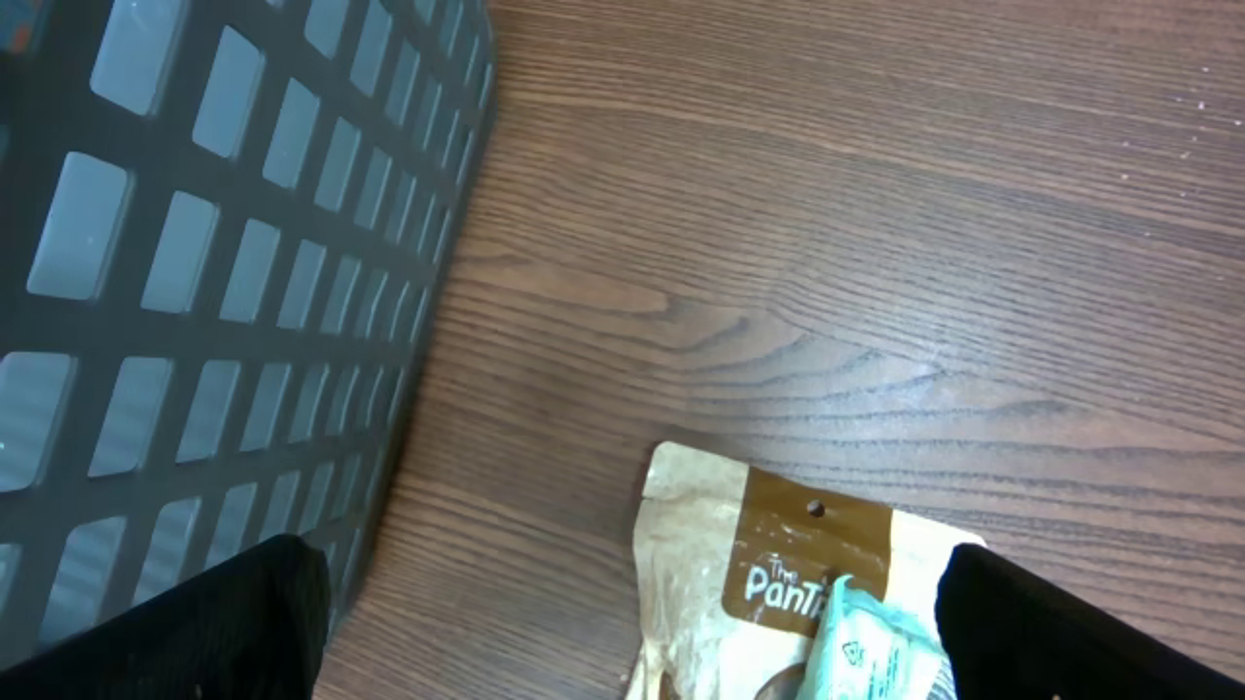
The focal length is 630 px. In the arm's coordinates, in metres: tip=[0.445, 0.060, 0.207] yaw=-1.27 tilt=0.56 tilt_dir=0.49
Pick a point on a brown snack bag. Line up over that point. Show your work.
Brown snack bag: at (749, 537)
Where the gripper would land: (671, 466)
Offset right in the picture ≈ 0.034 m
Offset up in the picture ≈ -0.029 m
Picture right, in the arm's axes = (cos(yaw), sin(yaw)) = (cos(-1.27), sin(-1.27)) = (0.296, -0.955)
Picture up, in the arm's axes = (-sin(yaw), cos(yaw)) = (0.955, 0.296)
Move = offset right × picture right + offset up × picture up = 0.034 × (0.296, -0.955) + (-0.029) × (0.955, 0.296) = (-0.018, -0.041) m
New position = tip + move = (0.445, 0.060) + (-0.018, -0.041) = (0.427, 0.019) m
Distance to move = √((-0.018)² + (-0.041)²) = 0.045 m
Lined up before the move (within 0.02 m)? 0.045 ≥ 0.02, so no
